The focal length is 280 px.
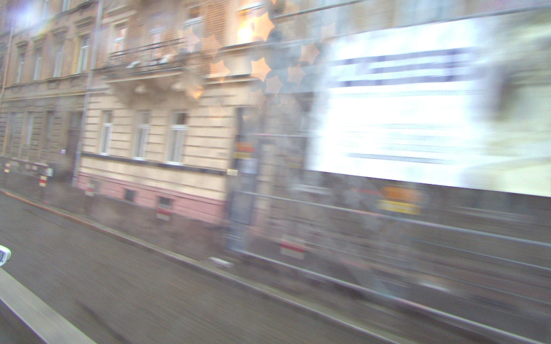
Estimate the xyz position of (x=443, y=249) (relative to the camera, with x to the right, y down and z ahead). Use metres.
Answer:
(3.17, 1.27, 5.38)

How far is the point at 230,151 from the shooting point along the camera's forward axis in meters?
8.41

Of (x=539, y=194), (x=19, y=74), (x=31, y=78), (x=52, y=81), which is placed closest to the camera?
(x=539, y=194)

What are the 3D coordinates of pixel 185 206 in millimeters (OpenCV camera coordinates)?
(-2893, 829, 8993)

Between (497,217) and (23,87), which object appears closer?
(497,217)

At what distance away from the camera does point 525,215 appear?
203 inches

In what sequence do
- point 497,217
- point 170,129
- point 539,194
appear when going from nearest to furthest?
1. point 539,194
2. point 497,217
3. point 170,129

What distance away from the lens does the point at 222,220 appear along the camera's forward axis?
8.23 meters

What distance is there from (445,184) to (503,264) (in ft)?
9.15

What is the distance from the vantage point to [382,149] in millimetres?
3800

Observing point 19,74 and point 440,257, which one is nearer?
point 440,257

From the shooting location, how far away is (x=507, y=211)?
18.1 ft

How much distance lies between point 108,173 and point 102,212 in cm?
457

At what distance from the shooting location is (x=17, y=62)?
17.9m

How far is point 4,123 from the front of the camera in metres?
18.2

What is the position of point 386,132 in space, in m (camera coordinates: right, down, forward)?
(1.48, -0.61, 3.81)

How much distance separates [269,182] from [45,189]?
713 centimetres

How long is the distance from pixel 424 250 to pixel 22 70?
919 inches

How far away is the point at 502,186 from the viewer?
124 inches

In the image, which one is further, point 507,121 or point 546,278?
point 546,278

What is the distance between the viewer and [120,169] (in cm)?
1105

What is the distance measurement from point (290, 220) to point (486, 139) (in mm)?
4340

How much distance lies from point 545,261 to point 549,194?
259 cm
